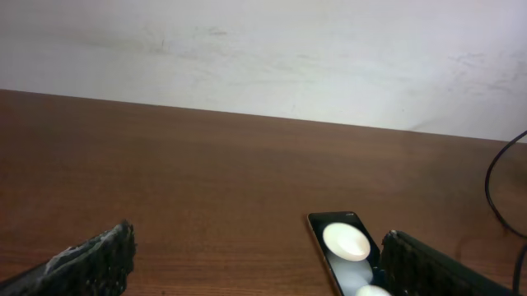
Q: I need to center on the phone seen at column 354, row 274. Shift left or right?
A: Right.
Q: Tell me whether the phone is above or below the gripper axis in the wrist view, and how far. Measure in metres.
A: Down by 0.173 metres.
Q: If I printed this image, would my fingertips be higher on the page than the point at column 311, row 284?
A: Yes.
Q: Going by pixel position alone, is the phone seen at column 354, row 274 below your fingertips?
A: Yes.
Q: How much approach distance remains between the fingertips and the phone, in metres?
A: About 0.125 metres.
